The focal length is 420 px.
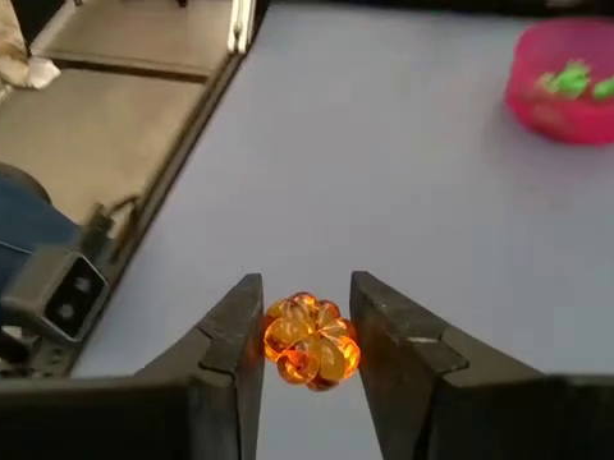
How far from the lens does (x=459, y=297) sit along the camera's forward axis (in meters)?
0.28

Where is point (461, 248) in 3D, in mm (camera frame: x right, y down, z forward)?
(105, 13, 297)

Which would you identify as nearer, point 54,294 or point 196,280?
point 54,294

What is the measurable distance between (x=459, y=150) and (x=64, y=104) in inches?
72.66

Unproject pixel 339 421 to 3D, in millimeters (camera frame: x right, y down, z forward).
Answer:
(17, 105, 231)

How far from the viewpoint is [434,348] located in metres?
0.07

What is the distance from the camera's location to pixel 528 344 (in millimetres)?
259

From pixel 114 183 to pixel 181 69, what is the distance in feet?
2.23

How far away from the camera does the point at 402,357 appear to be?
2.90 inches

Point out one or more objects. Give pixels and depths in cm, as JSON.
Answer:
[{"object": "pink bowl", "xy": [581, 79], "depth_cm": 37.5}]

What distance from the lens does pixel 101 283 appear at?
0.26m

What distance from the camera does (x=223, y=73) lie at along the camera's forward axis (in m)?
0.42

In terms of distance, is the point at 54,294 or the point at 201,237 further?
the point at 201,237

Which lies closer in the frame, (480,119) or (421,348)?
(421,348)

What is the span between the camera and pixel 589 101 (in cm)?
37.3

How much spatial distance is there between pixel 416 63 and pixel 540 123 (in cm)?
13.4

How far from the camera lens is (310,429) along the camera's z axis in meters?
0.23

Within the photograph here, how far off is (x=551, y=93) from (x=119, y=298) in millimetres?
346
